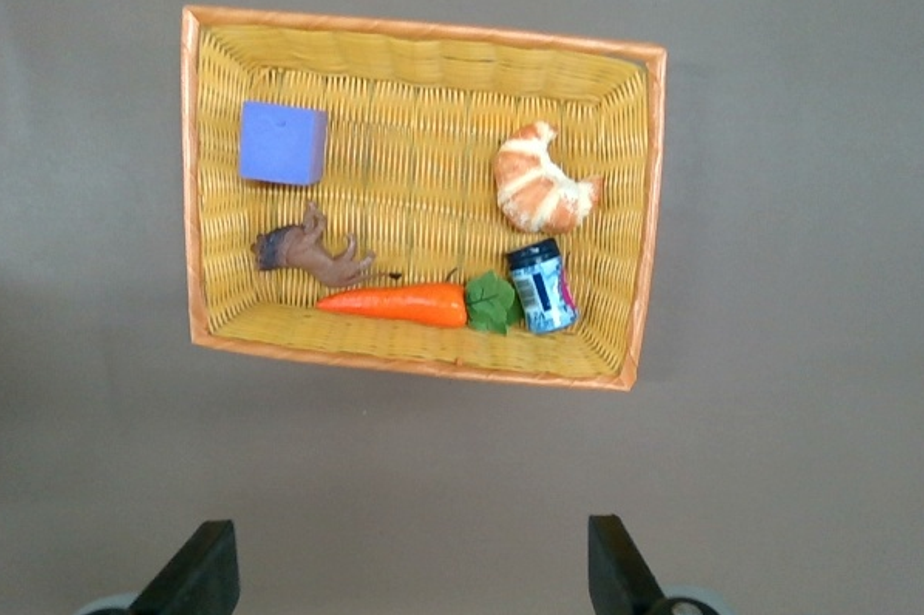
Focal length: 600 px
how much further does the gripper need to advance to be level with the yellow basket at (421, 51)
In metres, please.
0.359
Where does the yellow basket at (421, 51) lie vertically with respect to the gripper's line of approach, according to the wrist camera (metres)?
0.232 up
